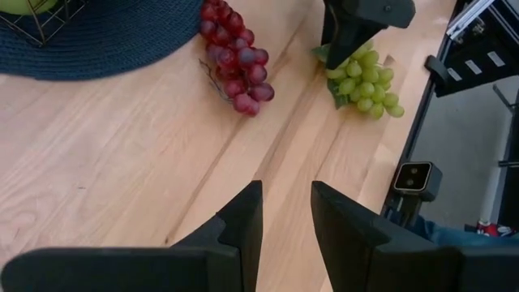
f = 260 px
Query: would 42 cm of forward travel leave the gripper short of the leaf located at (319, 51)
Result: no
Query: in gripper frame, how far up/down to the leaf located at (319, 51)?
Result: You'd move 2.3 in up.
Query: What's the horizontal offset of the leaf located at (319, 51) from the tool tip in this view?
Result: My estimate is 2.4 in to the right.
